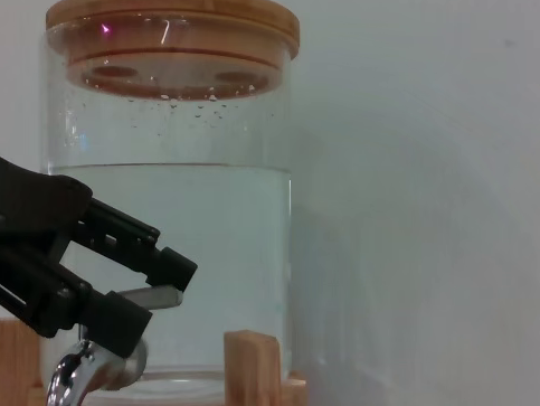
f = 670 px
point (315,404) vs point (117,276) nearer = point (117,276)
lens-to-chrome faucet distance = 31.5 cm
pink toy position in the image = not found
